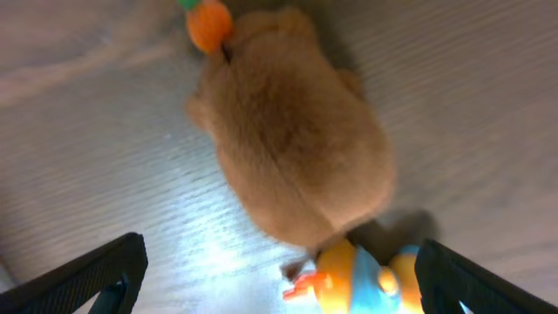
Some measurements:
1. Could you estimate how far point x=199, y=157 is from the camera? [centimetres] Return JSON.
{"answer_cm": 18.7}
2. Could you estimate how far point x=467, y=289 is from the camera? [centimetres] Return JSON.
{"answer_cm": 6.9}
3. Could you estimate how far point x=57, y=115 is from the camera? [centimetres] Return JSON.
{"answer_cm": 17.2}
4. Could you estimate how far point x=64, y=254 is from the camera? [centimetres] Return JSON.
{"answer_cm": 20.2}
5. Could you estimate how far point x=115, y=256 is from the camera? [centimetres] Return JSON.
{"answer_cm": 8.0}
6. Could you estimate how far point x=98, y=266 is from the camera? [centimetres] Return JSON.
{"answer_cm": 7.3}
